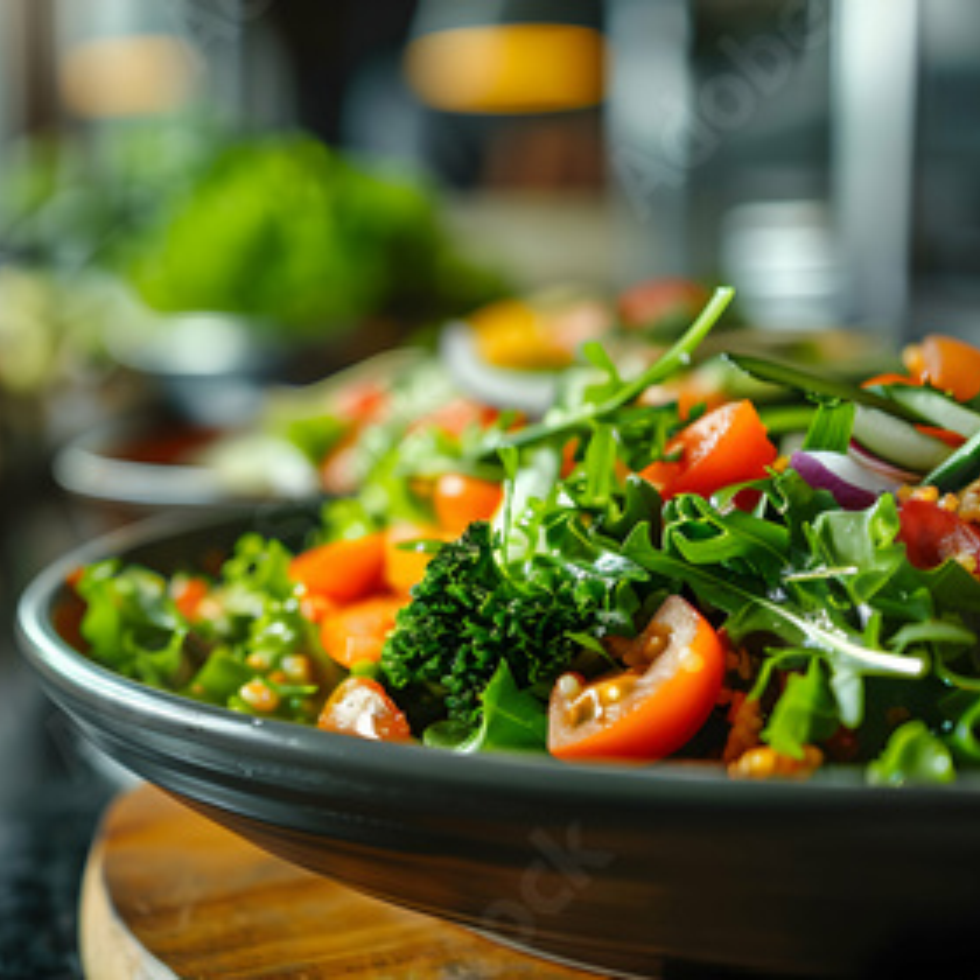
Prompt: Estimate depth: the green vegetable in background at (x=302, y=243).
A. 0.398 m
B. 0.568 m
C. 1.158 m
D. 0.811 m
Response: C

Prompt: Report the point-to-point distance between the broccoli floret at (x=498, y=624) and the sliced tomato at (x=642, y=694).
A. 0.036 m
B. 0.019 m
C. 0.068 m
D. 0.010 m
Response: A

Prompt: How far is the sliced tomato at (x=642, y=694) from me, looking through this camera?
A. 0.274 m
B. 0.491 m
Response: B

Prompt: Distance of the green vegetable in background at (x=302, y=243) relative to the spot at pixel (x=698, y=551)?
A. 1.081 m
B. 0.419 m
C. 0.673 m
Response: C

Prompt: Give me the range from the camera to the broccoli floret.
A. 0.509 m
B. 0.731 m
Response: A

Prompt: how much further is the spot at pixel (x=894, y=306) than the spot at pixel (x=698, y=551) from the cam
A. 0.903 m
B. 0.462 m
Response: A

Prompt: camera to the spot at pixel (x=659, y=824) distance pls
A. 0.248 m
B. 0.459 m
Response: B

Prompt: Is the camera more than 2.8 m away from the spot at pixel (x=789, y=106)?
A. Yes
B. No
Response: B

